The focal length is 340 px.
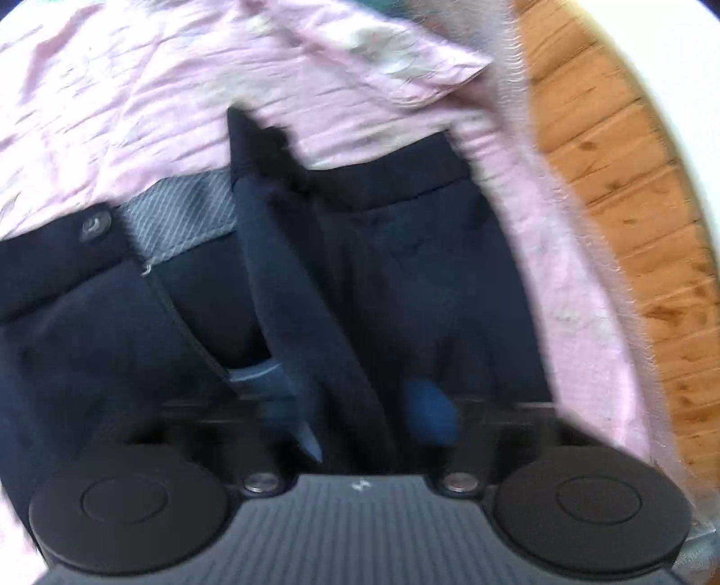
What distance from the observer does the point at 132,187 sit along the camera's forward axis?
144 mm

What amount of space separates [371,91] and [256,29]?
0.130 m

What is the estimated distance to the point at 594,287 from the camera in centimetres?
41.9

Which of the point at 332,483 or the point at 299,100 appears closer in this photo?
the point at 332,483

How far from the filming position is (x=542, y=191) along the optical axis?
0.403m

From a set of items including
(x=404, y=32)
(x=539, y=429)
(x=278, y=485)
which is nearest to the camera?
(x=278, y=485)

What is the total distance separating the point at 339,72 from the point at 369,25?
77 millimetres

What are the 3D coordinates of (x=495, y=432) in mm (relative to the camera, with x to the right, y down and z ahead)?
(33, 34, 76)

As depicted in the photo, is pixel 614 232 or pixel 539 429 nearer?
pixel 539 429

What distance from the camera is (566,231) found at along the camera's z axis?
16.07 inches

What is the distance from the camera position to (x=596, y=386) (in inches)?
14.41

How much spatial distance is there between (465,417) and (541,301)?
0.294 m

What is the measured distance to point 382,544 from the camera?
0.043 meters

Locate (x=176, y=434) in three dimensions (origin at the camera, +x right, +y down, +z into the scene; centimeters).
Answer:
(-5.0, 3.5, 7.1)

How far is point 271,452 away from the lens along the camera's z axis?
0.067m

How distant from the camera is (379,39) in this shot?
0.269 meters

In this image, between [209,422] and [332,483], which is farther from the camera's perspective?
[209,422]

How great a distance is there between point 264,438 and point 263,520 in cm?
2.8

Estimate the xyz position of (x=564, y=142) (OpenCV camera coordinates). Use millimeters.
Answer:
(277, -222, 375)

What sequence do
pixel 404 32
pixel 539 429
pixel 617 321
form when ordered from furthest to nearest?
1. pixel 617 321
2. pixel 404 32
3. pixel 539 429

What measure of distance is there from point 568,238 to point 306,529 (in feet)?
1.586

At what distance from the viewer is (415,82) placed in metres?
0.302

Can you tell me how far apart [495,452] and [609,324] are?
1.631 ft
